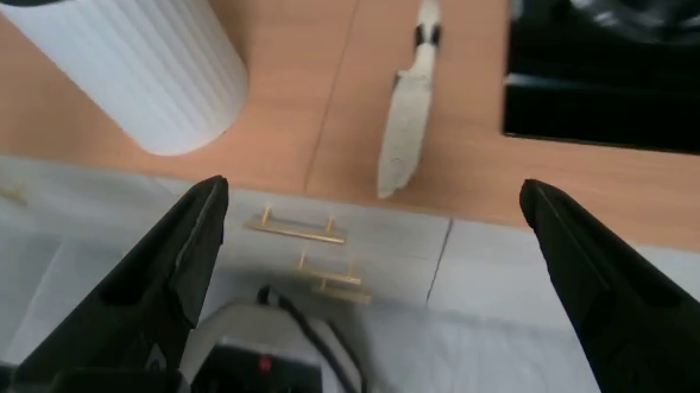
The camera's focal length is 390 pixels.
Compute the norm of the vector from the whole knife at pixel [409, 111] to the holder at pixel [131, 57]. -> 27 cm
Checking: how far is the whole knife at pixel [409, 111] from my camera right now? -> 43 cm
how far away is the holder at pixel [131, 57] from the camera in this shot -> 32 cm
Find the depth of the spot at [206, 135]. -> 44 cm
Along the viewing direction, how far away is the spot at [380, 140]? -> 43 cm
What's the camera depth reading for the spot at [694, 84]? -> 41 cm
